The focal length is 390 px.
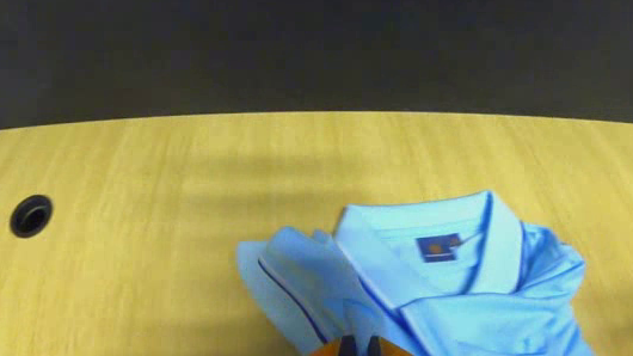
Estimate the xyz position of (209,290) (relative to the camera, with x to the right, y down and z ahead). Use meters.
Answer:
(-0.085, 0.099, 0.279)

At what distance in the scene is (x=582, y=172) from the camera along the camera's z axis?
358 millimetres

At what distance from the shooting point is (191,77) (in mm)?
354

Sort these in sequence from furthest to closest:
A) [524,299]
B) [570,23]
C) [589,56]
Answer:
[589,56] > [570,23] > [524,299]

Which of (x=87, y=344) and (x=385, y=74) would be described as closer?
(x=87, y=344)

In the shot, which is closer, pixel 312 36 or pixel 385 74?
pixel 312 36

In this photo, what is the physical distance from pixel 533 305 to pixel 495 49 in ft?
0.88

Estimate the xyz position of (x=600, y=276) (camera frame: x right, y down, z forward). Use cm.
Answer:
(26.2, 10.6, 27.4)

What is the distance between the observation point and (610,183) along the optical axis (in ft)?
1.14

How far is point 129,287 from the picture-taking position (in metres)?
0.28

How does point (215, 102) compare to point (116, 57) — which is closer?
point (116, 57)

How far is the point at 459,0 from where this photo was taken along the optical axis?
27.2 centimetres

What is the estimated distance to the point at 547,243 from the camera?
0.937ft

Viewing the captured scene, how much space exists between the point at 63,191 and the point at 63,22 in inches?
7.61

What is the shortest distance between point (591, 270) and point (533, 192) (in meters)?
0.11

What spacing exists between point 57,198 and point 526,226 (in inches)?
18.41

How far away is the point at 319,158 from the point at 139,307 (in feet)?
0.76

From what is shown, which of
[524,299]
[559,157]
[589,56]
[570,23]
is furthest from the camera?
[559,157]

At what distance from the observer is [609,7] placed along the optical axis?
0.25 meters

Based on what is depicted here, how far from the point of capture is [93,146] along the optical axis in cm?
38.4

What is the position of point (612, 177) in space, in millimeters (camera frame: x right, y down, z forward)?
(346, -2, 352)

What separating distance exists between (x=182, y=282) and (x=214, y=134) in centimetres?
18.5

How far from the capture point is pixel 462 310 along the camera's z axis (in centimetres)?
24.5
